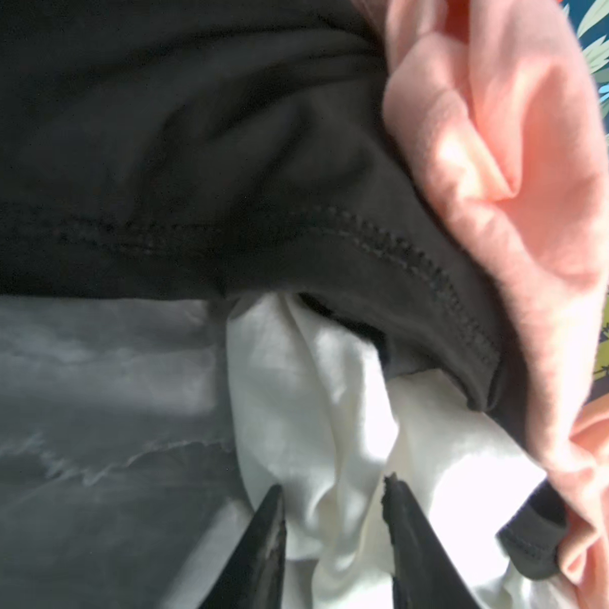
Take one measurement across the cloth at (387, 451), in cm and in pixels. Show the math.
True span ~ 8.4 cm
Opposite edges: (237, 451), (523, 451)
Span in the image = 523 - 237 = 286 px
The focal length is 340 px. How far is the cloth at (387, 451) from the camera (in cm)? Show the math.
Distance from the camera = focal length * true span / span in the image = 340 * 8.4 / 286 = 10.0 cm
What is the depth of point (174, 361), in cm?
9.8
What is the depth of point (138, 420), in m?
0.09
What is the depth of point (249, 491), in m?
0.10
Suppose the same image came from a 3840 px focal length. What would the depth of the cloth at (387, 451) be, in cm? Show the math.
Distance from the camera = focal length * true span / span in the image = 3840 * 8.4 / 286 = 112.8 cm
